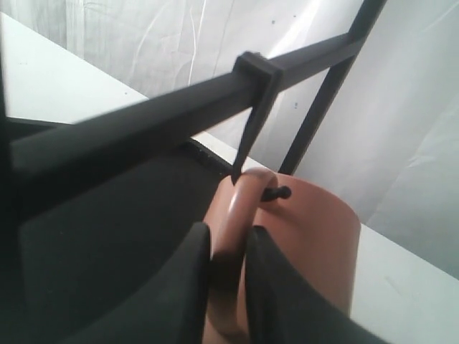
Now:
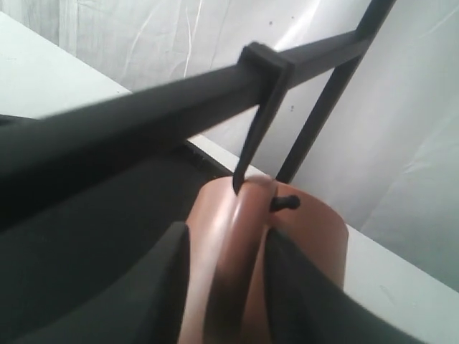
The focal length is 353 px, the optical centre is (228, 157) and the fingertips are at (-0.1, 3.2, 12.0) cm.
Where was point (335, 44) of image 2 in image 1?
[326, 48]
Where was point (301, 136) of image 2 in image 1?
[301, 132]
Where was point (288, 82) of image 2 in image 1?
[278, 86]
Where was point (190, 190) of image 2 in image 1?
[197, 186]
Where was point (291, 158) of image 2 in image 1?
[292, 152]
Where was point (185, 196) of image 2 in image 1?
[192, 191]
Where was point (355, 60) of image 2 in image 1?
[348, 60]
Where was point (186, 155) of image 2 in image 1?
[193, 153]
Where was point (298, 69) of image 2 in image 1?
[287, 74]
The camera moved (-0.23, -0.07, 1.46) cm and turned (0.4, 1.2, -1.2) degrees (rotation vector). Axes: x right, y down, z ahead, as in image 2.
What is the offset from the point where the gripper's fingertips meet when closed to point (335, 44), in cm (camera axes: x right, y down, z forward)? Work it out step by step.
In image 1: (326, 48)
Lens distortion: small
Corrected for the turn = (326, 48) rotated by (-0.4, -1.2, 1.2) degrees = (320, 53)
Shift in x = 320 - 335 = -15 px
Pixels from centre = 320 - 228 = 92 px
Depth = (focal length · move right - pixels from centre · move ahead) / shift = (353 · (-0.23) - 92 · 1.46) / (-15) = (-81.19 - 134.32) / (-15) = -215.51 / (-15) = 14.4 cm
Right of the camera = (x - centre x) · depth / focal length = (335 - 228) · 14.4 / 353 = 4.4 cm
Down from the camera = (y - centre y) · depth / focal length = (44 - 157) · 14.4 / 353 = -4.6 cm
Offset = (right, down, depth) - fingertips = (4.4, -4.6, 14.4) - (-0.1, 3.2, 12.0) = (4.5, -7.8, 2.4) cm
Would closing now pinch that exact spot? no
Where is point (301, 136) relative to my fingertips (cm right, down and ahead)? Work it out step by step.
In image 1: (301, 132)
Lens distortion: small
Corrected for the turn = (301, 132) rotated by (-0.4, -1.2, 1.2) degrees = (294, 136)
Shift in x = 294 - 301 = -7 px, too small to triangulate
Depth by eye ≈ 21.8 cm
Right of the camera = (x - centre x) · depth / focal length = (301 - 228) · 21.8 / 353 = 4.5 cm
Down from the camera = (y - centre y) · depth / focal length = (136 - 157) · 21.8 / 353 = -1.3 cm
Offset = (right, down, depth) - fingertips = (4.5, -1.3, 21.8) - (-0.1, 3.2, 12.0) = (4.6, -4.5, 9.8) cm
Would closing now pinch that exact spot? no
